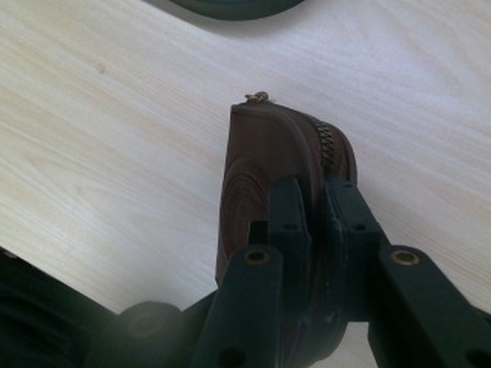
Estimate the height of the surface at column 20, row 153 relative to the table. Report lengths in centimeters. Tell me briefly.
Its height is 0.0 cm.
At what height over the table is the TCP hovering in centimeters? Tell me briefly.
The drop is 9.7 cm.
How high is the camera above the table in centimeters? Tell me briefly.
It's 20.7 cm up.
